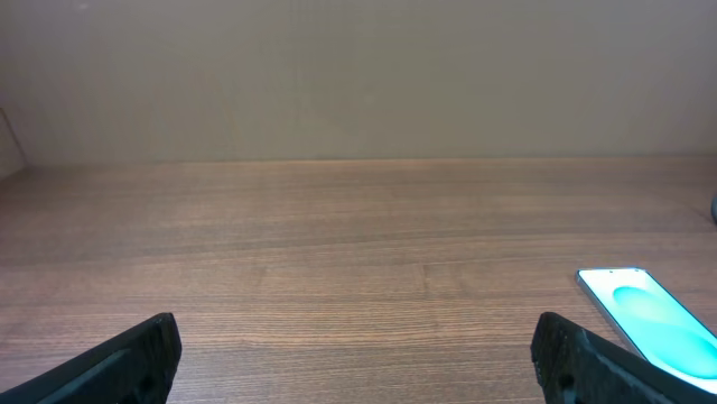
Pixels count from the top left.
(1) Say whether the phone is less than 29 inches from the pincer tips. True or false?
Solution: True.
